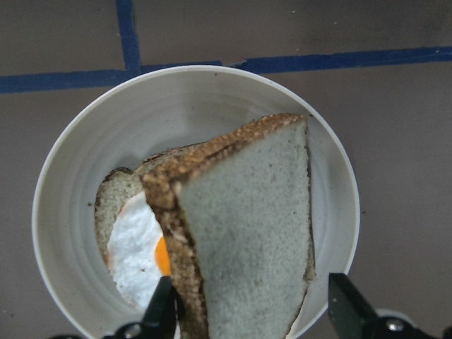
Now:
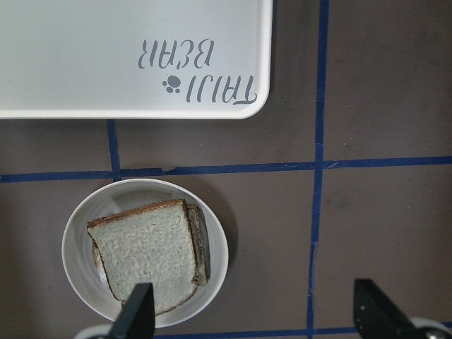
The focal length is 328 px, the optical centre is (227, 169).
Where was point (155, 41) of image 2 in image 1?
out of view
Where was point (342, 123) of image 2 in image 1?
out of view
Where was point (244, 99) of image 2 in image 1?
out of view
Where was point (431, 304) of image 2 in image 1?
out of view
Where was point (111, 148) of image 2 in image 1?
[122, 22]
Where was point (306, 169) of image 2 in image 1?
out of view
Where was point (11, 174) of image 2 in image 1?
out of view
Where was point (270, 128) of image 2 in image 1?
out of view
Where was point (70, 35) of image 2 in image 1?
out of view
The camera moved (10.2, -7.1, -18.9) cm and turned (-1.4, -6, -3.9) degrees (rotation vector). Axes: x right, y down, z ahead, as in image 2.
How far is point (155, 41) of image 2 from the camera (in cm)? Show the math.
Match in image 1: out of view, so can't triangulate
Depth ≈ 35.8 cm
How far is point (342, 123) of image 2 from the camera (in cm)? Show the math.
Match in image 1: out of view, so can't triangulate
Depth ≈ 38.5 cm
